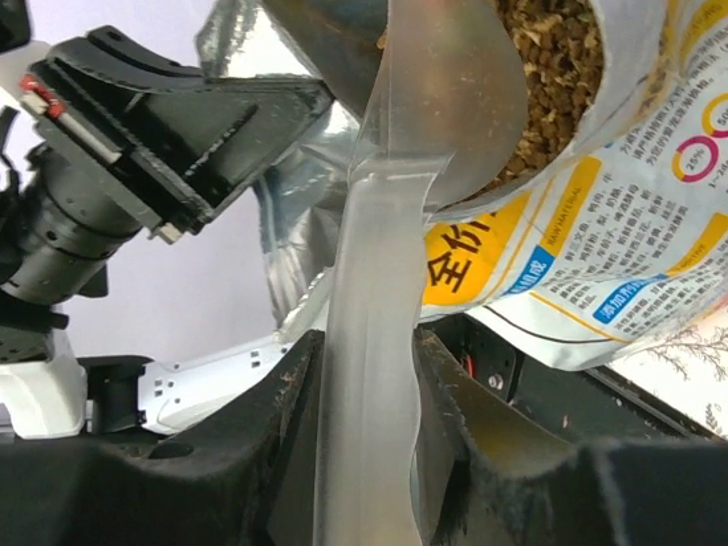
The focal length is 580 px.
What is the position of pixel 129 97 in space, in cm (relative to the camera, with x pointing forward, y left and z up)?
(25.5, 10.4, 7.8)

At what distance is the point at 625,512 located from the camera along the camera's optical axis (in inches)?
1.23

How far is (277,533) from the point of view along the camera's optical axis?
0.072 meters

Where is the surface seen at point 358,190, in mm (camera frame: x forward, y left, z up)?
(140, 1, 20)

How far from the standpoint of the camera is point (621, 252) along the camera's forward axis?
22.8 cm

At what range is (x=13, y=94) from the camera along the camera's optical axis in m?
0.251

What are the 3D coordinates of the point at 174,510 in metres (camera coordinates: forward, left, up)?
(0.045, 0.015, -0.019)

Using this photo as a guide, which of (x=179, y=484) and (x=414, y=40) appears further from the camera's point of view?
(x=414, y=40)

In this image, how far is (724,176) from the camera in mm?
218

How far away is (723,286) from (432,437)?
225 mm

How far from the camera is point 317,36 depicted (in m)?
0.251

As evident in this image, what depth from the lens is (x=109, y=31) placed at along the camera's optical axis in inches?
10.91

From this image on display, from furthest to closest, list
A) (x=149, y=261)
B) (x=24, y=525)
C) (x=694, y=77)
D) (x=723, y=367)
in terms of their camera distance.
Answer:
(x=149, y=261) > (x=723, y=367) > (x=694, y=77) > (x=24, y=525)

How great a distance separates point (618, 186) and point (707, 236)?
0.045 m

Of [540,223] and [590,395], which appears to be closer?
[540,223]

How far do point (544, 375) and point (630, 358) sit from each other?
0.091m

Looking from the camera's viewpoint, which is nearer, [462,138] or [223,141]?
[462,138]

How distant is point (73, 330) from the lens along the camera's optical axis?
0.750 meters

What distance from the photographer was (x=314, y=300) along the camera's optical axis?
23.7cm

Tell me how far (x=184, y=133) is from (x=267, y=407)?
20.2cm

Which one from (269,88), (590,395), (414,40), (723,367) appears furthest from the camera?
(590,395)

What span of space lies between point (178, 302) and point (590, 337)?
633 millimetres

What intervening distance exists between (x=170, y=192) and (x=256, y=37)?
0.082 meters
